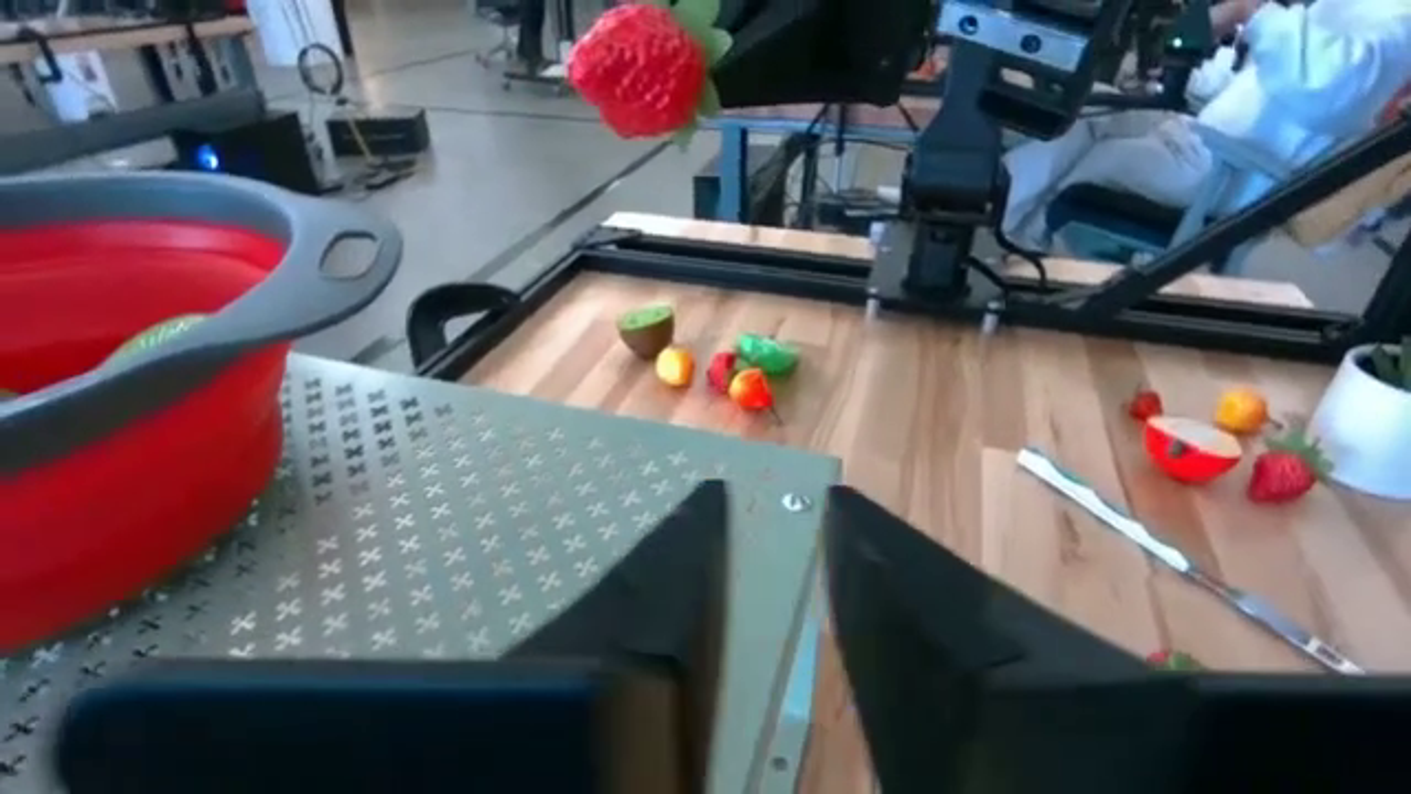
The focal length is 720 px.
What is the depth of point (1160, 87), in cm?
152.2
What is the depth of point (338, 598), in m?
0.197
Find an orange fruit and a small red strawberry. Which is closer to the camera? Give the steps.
Orange fruit: pixel (1242, 409), depth ≈ 50.8 cm
Small red strawberry: pixel (1290, 464), depth ≈ 44.6 cm
Comparison: 44.6 < 50.8
Answer: small red strawberry
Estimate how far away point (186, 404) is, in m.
0.168
